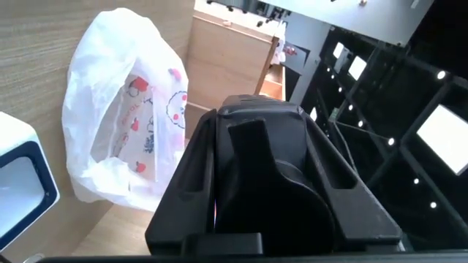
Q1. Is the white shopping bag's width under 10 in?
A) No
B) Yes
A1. B)

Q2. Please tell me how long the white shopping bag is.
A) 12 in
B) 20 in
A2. A)

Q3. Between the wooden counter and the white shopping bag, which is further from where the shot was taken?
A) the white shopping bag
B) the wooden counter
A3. A)

